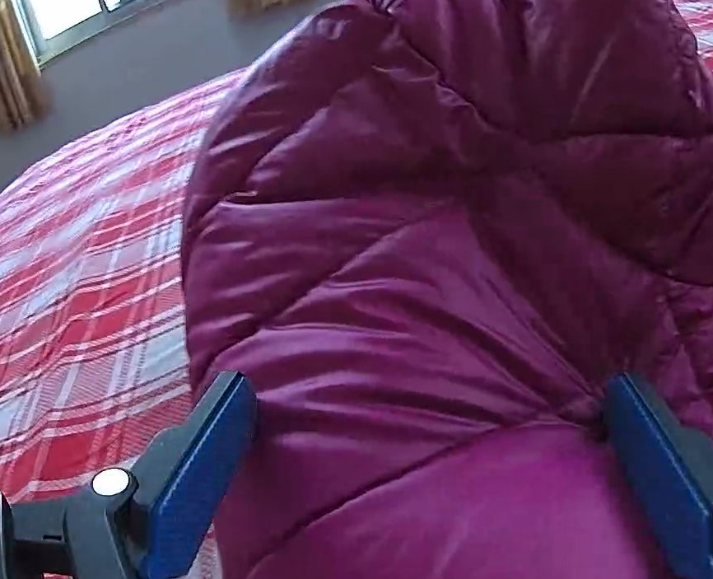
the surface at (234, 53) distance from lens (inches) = 75
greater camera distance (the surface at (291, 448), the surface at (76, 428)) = surface at (76, 428)
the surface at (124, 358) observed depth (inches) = 12
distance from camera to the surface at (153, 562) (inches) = 3
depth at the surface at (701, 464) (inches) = 3
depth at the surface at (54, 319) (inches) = 15
